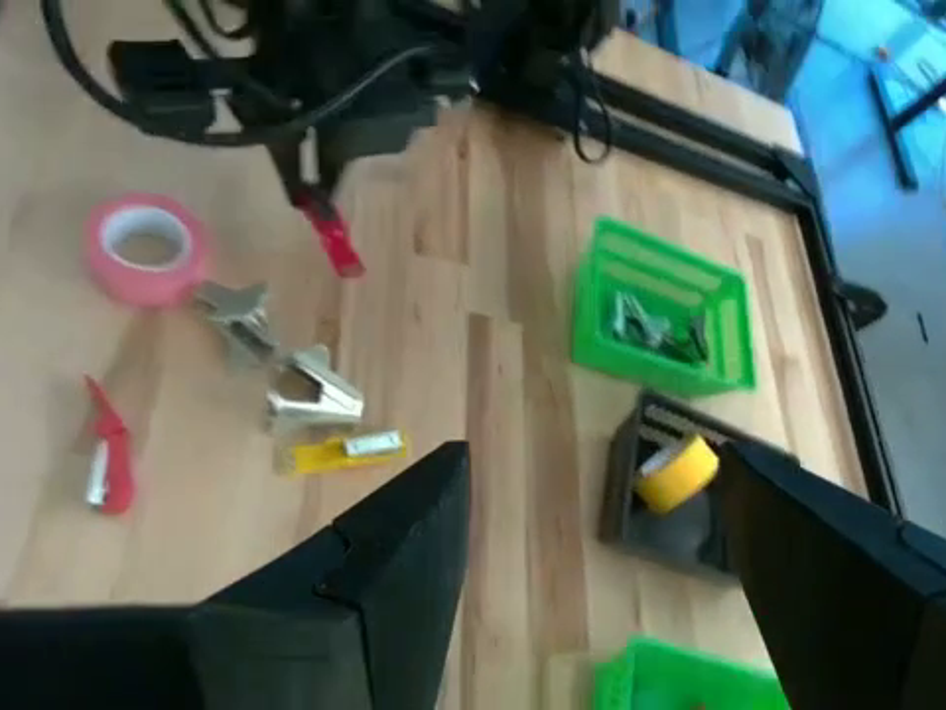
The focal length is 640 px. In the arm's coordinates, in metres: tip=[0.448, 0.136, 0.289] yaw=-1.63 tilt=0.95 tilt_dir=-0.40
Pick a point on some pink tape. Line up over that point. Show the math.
Pink tape: at (140, 284)
Spot straight below the gripper: (332, 634)
Offset right in the image ≈ -0.136 m
Offset up in the image ≈ 0.167 m
Image right, in the arm's axes = (cos(yaw), sin(yaw)) = (cos(-1.63), sin(-1.63)) = (-0.059, -0.998)
Image up, in the arm's axes = (-sin(yaw), cos(yaw)) = (0.998, -0.059)
Move = offset right * image right + offset up * image up = -0.136 * (-0.059, -0.998) + 0.167 * (0.998, -0.059) = (0.175, 0.126) m
Goal = tip + move = (0.448, 0.136) + (0.175, 0.126) = (0.623, 0.262) m
Distance to move = sqrt(0.175^2 + 0.126^2) = 0.216 m
Lined up before moving (within 0.02 m)? 0.216 >= 0.02, so no
